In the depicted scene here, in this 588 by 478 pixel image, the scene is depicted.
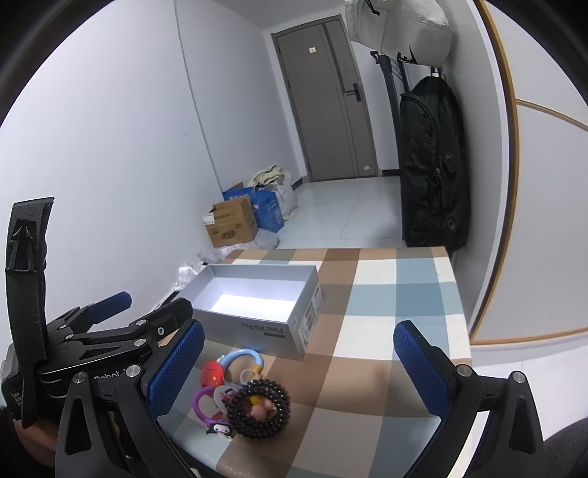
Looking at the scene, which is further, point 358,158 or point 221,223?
point 358,158

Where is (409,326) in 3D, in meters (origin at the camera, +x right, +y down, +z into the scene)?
(0.051, 0.034, 0.095)

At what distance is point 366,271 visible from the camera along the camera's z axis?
33.9 centimetres

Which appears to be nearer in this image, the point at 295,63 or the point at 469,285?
the point at 469,285

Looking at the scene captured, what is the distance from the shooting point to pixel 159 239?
1006mm

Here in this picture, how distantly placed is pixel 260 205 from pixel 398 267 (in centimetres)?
118.9

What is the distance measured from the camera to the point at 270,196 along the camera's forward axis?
1.483m

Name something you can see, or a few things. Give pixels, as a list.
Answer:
- dark beaded bracelet (259, 406)

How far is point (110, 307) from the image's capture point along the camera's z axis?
0.157 metres

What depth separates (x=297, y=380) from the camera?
0.207 m

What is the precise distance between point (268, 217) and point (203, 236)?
0.445 metres

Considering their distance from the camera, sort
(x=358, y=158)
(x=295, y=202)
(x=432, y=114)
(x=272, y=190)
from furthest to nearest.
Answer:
(x=358, y=158) → (x=295, y=202) → (x=272, y=190) → (x=432, y=114)

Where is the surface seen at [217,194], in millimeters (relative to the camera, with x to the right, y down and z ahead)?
(-547, -404, 1391)

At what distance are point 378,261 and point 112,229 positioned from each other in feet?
3.460

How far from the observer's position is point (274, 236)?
4.533 ft

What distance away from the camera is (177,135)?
103.0cm

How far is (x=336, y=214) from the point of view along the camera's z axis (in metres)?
1.649

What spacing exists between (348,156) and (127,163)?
2169 mm
